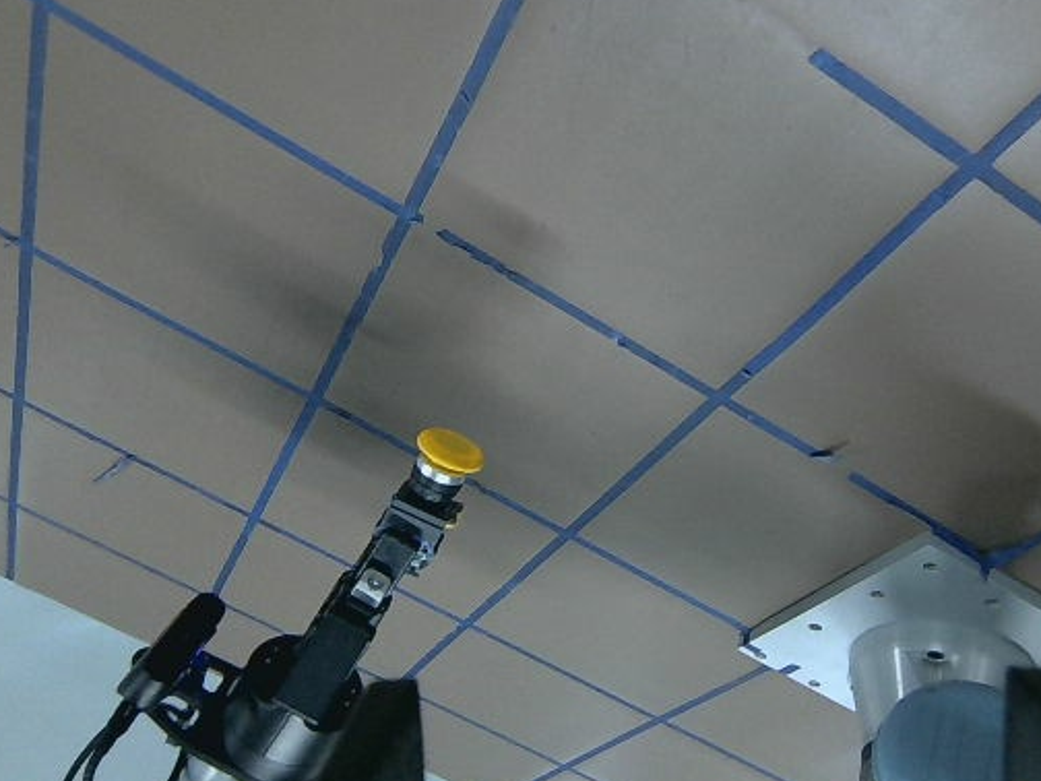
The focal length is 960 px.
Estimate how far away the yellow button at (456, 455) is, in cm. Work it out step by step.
True span ≈ 4.4 cm
Endpoints: (418, 436), (483, 468)
Span in pixels = √((483 − 418)² + (468 − 436)²) = 72 px
Distance = focal length × true span / span in pixels = 960 × 4.4 / 72 = 58.7 cm
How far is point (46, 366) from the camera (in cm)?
84.4
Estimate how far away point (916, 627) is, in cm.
76.5
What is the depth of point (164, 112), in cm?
59.7
